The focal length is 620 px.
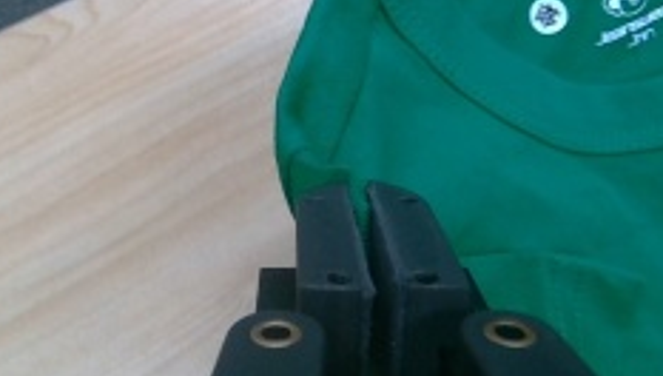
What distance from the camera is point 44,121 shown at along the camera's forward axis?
25.2 centimetres

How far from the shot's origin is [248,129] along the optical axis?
0.252 metres

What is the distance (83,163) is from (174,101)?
4.6cm

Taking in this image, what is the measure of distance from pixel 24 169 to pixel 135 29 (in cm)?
8.2

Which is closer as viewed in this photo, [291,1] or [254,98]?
[254,98]

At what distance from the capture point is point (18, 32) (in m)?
0.276

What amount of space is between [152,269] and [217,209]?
3.3cm

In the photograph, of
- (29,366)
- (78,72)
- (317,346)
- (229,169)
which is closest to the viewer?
(317,346)

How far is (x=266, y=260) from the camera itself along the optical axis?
0.223m

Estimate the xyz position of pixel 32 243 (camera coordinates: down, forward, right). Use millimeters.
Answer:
(21, 224, -112)

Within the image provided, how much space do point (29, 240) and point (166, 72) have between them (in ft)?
0.298

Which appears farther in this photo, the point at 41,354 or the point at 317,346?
the point at 41,354

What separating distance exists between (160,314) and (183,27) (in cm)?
13.5

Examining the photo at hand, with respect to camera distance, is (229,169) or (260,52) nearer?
(229,169)

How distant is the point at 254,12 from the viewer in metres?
0.283

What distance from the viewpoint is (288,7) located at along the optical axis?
0.285 metres

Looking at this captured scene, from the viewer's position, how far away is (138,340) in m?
0.207

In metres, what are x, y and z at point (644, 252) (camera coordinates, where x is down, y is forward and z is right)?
(0.018, 0.179, 0.088)

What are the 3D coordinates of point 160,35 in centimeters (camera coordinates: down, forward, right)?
(-6.9, 27.6, -7.7)

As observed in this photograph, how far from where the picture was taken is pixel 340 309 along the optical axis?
0.077 metres

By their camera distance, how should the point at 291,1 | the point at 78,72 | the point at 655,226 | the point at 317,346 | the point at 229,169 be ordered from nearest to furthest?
the point at 317,346
the point at 655,226
the point at 229,169
the point at 78,72
the point at 291,1

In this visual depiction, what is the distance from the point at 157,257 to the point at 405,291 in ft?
0.536

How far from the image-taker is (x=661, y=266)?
18.0 cm
